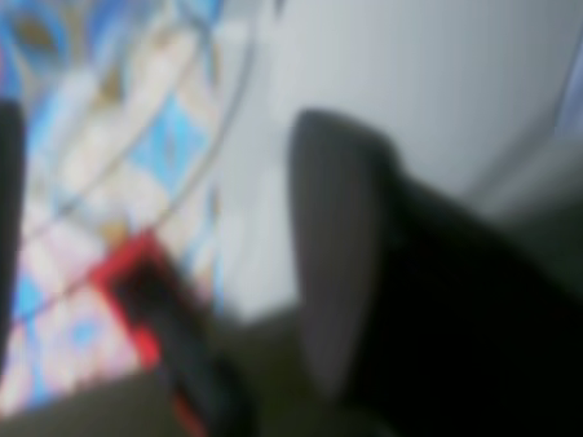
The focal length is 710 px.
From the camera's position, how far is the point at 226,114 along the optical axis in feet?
0.909

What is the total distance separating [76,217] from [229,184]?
0.227 feet

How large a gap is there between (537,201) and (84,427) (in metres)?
0.306

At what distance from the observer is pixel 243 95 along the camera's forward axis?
0.279m

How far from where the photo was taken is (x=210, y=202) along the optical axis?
0.957ft

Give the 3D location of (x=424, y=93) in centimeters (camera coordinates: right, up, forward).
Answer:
(6.0, 6.0, 35.3)

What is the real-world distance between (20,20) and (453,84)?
0.225 meters

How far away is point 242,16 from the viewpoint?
0.262m

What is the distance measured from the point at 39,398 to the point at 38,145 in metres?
0.109

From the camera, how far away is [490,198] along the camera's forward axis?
0.435 metres

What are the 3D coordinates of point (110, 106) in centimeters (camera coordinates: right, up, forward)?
(-6.3, 3.9, 24.0)

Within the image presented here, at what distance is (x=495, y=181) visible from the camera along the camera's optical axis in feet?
1.410

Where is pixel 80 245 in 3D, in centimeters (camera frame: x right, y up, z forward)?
(-7.9, -1.0, 25.7)

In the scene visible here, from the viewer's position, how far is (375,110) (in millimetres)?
334

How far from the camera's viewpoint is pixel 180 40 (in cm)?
24.9

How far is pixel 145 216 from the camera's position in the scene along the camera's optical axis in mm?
272

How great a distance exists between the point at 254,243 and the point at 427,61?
11.8 cm
